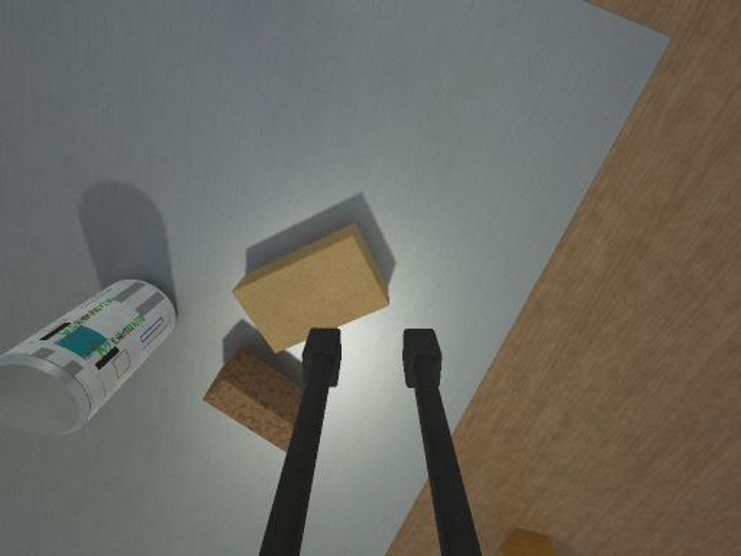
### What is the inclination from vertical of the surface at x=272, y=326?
90°

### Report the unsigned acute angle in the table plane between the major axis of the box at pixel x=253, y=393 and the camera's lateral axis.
43°

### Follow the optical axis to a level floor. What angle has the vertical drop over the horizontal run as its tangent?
66°

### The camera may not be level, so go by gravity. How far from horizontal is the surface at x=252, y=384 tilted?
90°

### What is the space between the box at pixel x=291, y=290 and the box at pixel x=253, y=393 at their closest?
4.2 cm

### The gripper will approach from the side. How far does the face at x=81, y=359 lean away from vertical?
0°

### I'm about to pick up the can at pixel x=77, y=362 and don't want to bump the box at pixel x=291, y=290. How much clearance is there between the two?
7.5 cm

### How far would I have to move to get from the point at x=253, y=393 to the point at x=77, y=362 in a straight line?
13.5 cm

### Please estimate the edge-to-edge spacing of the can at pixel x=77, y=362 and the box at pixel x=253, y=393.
5.8 cm

